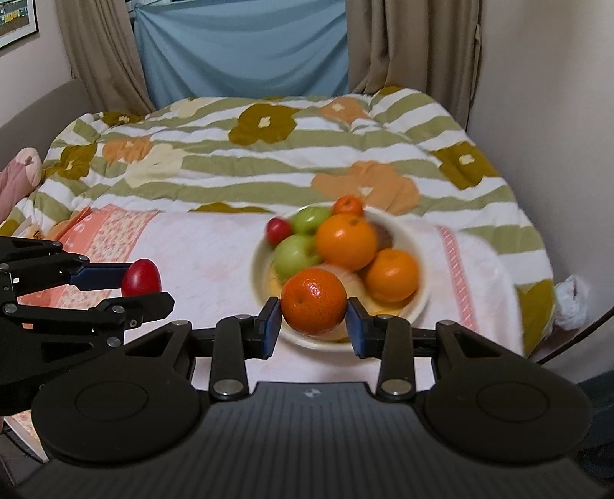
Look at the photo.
Prompt: I want the one farther from the camera, the spot at pixel (x=344, y=9) or the spot at pixel (x=221, y=287).
Response: spot at pixel (x=344, y=9)

Prompt: I want the one farther from the camera, the spot at pixel (x=406, y=114) or the spot at pixel (x=234, y=447).
Response: spot at pixel (x=406, y=114)

Prompt: I want the one farther from the camera, the spot at pixel (x=392, y=75) or the spot at pixel (x=450, y=128).
Response: spot at pixel (x=392, y=75)

Prompt: Report the point-to-point distance between the spot at pixel (x=450, y=128) and the spot at pixel (x=344, y=9). Measure in inches. Round it.
Response: 32

Prompt: Is distance camera to the spot at pixel (x=361, y=81) smaller than 33 inches?
Response: Nope

